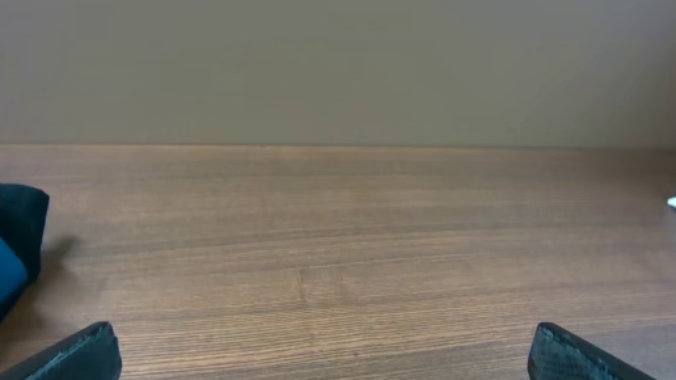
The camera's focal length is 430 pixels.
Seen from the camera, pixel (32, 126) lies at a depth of 532 mm.
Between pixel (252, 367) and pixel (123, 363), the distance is 86 mm.
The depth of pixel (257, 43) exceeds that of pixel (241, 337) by 228 mm.
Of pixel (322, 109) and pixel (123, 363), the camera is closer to pixel (123, 363).
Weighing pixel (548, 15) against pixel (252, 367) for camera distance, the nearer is pixel (252, 367).
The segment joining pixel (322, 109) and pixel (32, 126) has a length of 379 mm.
